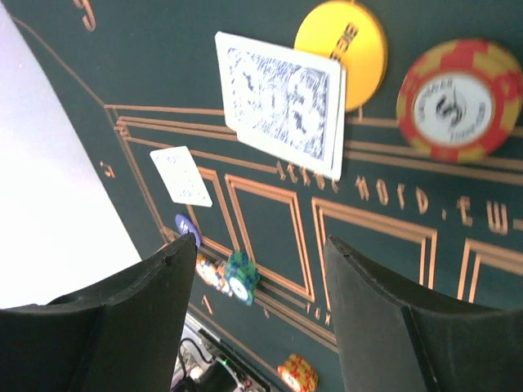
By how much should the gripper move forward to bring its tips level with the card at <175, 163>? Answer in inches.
about 6.4 inches
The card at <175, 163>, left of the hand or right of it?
left
